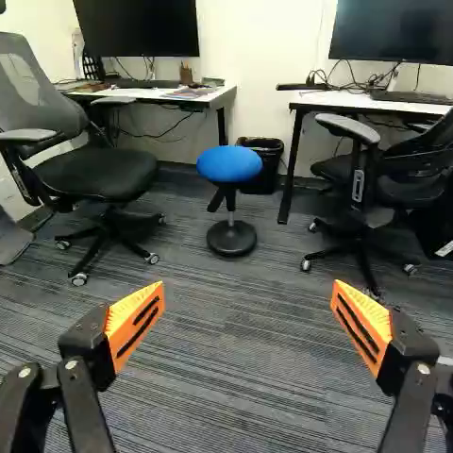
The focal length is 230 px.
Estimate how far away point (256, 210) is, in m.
1.778
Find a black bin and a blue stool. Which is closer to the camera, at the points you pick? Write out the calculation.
Black bin: at (270, 148), depth ≈ 168.6 cm
Blue stool: at (228, 165), depth ≈ 103.1 cm
Compare the depths: 103.1 < 168.6
Closer: blue stool
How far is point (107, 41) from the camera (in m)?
1.444
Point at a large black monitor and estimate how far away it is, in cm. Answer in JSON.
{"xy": [117, 27], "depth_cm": 138.3}
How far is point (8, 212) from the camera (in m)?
1.468
